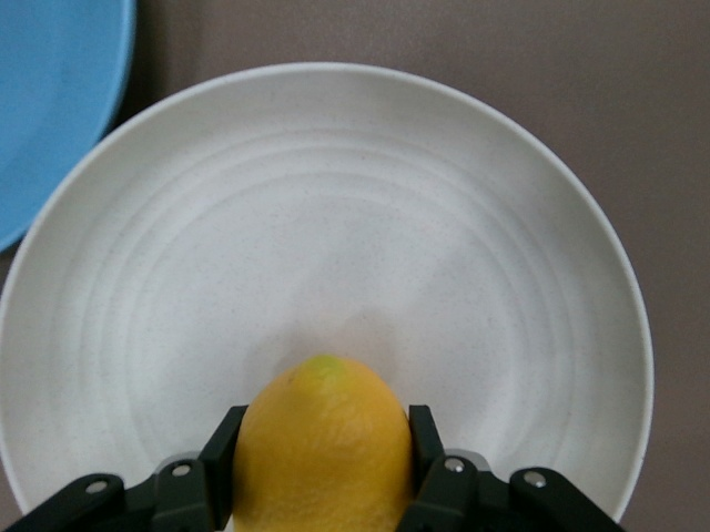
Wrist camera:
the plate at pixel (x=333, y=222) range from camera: 156 mm
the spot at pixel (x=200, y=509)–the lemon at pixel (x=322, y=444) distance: 35 mm
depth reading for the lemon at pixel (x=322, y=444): 116 mm
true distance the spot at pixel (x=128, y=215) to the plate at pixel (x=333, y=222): 69 mm
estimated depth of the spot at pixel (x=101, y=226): 139 mm
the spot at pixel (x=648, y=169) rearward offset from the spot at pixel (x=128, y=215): 23 mm
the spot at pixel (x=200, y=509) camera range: 90 mm
